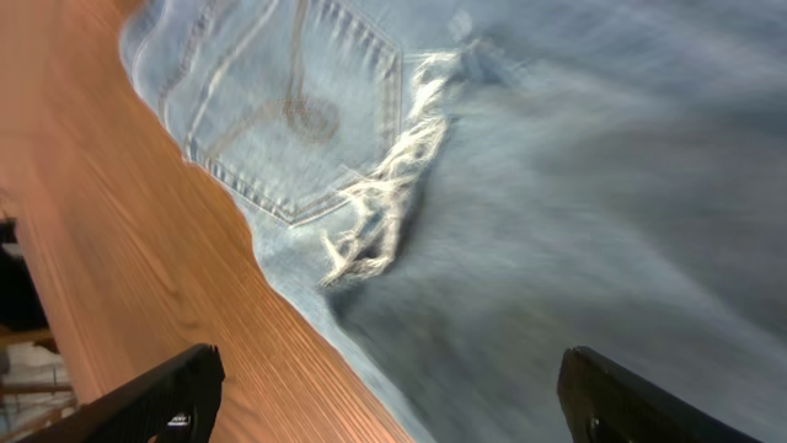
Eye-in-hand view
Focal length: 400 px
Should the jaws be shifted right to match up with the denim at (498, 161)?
yes
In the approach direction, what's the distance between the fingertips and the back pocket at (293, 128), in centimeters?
around 15.7cm
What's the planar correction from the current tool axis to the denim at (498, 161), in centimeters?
right by 4.5cm / up by 2.4cm
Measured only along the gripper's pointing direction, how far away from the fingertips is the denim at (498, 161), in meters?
around 0.090m
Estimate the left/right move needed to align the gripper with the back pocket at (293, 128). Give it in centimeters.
left by 5.6cm
